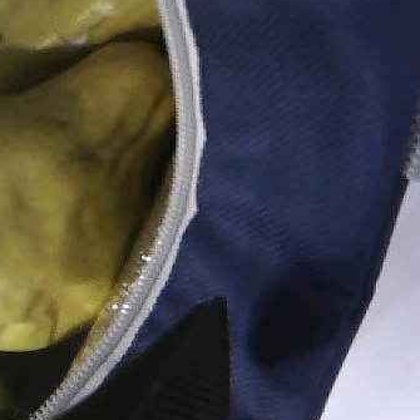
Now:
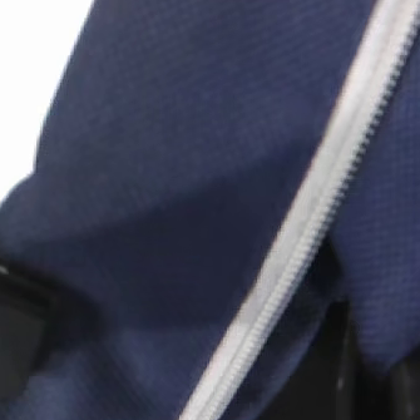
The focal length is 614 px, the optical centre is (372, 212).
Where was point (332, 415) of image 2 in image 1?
on the gripper
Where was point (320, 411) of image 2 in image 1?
on the gripper
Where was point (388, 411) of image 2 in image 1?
on the gripper
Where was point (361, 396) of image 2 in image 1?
on the gripper
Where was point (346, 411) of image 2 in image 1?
on the gripper
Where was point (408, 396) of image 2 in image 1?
on the gripper
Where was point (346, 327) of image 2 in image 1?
on the gripper
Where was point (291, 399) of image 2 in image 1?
on the gripper
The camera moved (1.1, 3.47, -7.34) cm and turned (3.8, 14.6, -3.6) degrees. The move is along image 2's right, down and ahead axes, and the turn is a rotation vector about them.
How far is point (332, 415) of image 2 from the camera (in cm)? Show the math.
In image 1: it moves with the camera, so can't triangulate
Estimated depth: about 7.9 cm
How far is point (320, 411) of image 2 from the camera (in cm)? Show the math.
In image 1: it moves with the camera, so can't triangulate
Estimated depth: about 8.0 cm
